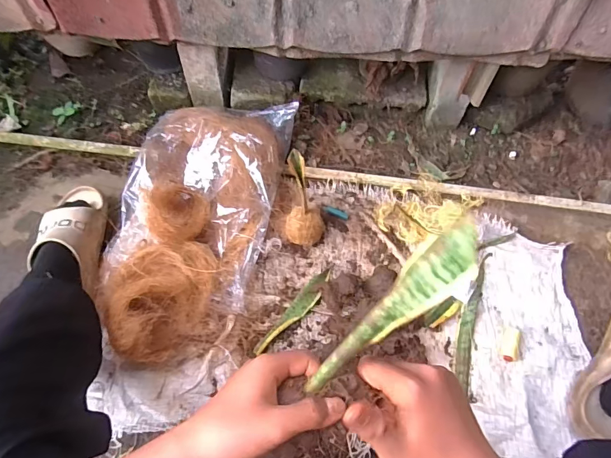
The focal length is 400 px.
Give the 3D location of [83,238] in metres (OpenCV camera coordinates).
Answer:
(-0.411, 0.018, 0.720)

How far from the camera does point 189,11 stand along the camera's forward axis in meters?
0.638

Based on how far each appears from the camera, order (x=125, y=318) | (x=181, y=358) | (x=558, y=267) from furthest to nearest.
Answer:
(x=558, y=267)
(x=181, y=358)
(x=125, y=318)

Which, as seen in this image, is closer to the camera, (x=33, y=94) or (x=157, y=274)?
(x=157, y=274)

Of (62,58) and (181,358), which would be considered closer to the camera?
(181,358)

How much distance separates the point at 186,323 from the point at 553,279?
27.49 inches

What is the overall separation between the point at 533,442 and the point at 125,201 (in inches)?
32.29

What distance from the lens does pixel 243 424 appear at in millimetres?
292

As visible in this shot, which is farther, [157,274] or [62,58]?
[62,58]

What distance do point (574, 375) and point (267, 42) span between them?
0.765 metres

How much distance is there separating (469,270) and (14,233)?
882mm

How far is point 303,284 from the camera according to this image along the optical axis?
0.770m

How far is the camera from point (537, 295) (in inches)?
30.57

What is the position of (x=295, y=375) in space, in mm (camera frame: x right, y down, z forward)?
(-9, 125, 340)

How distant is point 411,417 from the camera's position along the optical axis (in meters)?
0.303

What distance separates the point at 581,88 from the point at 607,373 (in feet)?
1.961

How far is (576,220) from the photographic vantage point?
0.850 metres

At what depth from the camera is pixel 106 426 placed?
1.664ft

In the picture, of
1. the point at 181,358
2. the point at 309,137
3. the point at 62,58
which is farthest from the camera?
the point at 62,58

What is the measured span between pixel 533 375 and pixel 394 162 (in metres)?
0.488

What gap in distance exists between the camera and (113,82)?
99.5 centimetres

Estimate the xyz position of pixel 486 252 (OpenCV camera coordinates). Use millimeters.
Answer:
(359, 46, 809)

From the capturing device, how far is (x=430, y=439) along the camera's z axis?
0.302 m
